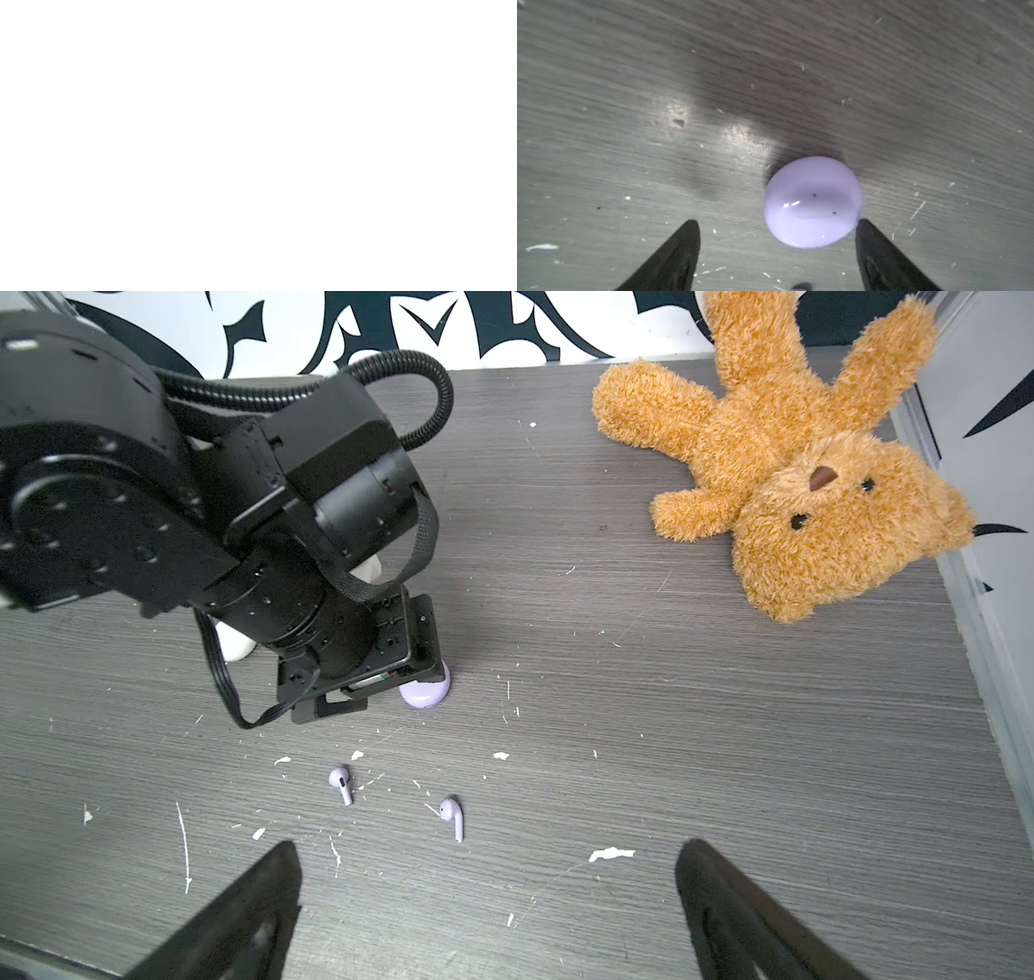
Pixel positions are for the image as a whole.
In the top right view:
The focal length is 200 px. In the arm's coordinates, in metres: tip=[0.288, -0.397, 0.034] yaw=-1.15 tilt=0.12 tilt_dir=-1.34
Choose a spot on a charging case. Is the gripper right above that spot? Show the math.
Charging case: pixel (812, 201)
Spot straight below the gripper: (773, 230)
Offset right in the image ≈ 0.017 m
Offset up in the image ≈ 0.020 m
Image right, in the arm's axes = (cos(yaw), sin(yaw)) = (cos(-1.15), sin(-1.15)) = (0.408, -0.913)
Image up, in the arm's axes = (-sin(yaw), cos(yaw)) = (0.913, 0.408)
Move = offset right · image right + offset up · image up = 0.017 · (0.408, -0.913) + 0.020 · (0.913, 0.408) = (0.025, -0.007) m
Target = tip + move = (0.288, -0.397) + (0.025, -0.007) = (0.313, -0.404) m
Distance to move = √(0.025² + (-0.007)²) = 0.026 m
Lined up (within 0.02 m)? 0.026 ≥ 0.02, so no
